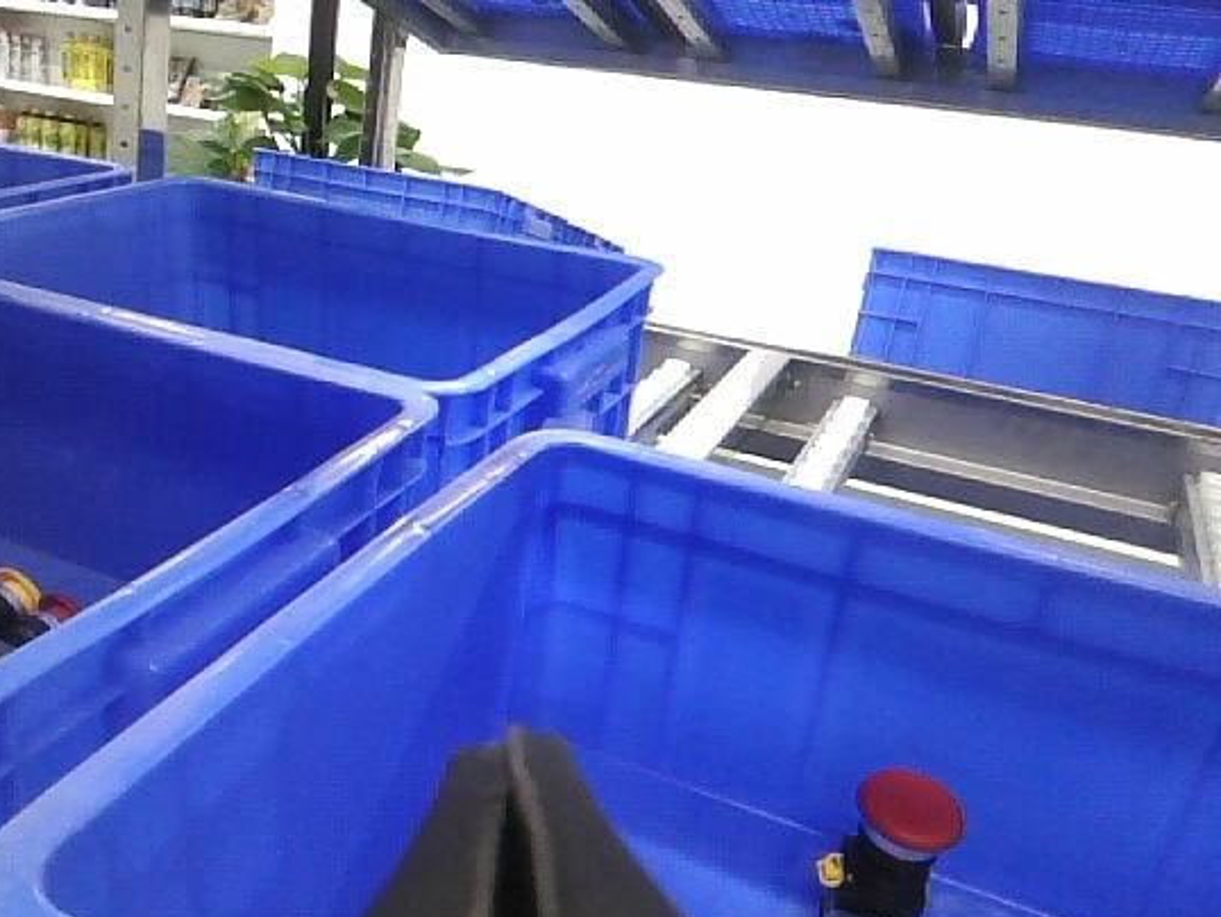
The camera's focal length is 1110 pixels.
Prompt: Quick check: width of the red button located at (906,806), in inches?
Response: It's about 1.5 inches across.

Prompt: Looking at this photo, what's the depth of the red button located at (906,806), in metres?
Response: It's about 0.414 metres away.

